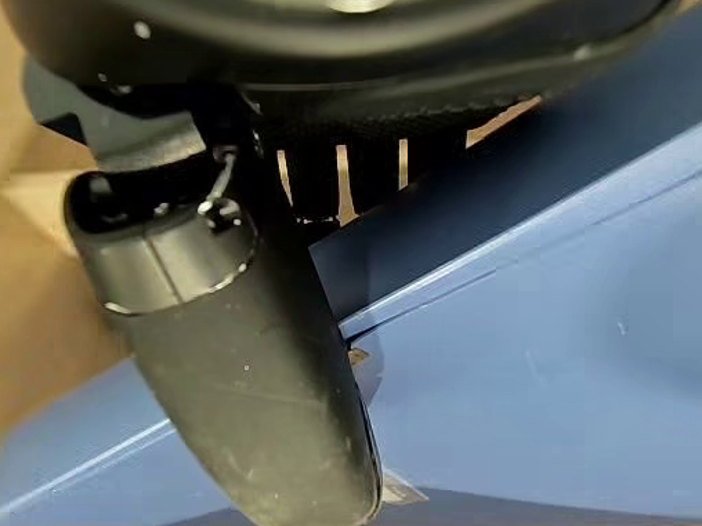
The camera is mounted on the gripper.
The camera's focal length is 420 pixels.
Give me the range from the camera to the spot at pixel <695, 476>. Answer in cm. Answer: It's about 16.6 centimeters away.
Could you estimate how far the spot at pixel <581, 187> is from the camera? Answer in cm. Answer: 8.7 centimeters, roughly.
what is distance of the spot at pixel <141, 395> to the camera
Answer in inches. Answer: It's about 5.3 inches away.
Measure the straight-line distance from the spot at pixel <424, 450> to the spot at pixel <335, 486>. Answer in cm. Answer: That's roughly 6.5 centimeters.
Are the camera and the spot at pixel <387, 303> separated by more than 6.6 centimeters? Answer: Yes
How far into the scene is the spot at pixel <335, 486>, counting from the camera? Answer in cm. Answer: Somewhere near 8.2 centimeters.
